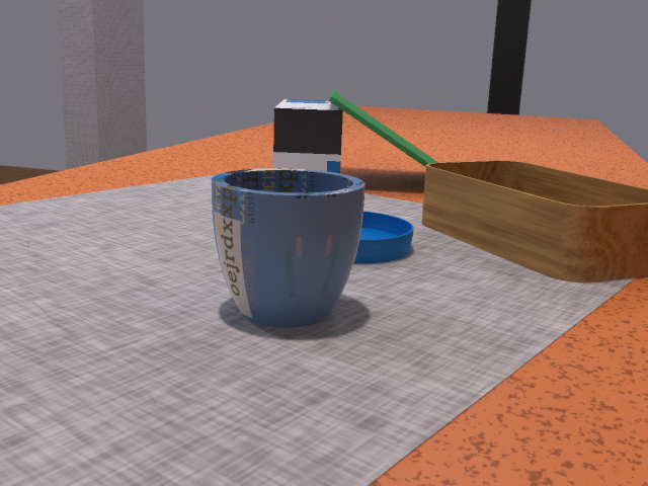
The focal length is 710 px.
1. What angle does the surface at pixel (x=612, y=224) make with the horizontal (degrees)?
90°
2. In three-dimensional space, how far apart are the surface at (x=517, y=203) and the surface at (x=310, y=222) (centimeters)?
15 centimetres
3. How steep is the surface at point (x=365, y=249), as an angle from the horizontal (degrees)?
83°
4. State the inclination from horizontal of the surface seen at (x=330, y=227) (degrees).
87°
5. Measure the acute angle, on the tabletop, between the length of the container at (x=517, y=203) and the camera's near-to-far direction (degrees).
26°
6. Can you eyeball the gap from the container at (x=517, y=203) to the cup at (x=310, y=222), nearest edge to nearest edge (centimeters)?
11 centimetres
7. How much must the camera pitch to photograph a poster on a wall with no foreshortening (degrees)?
15°
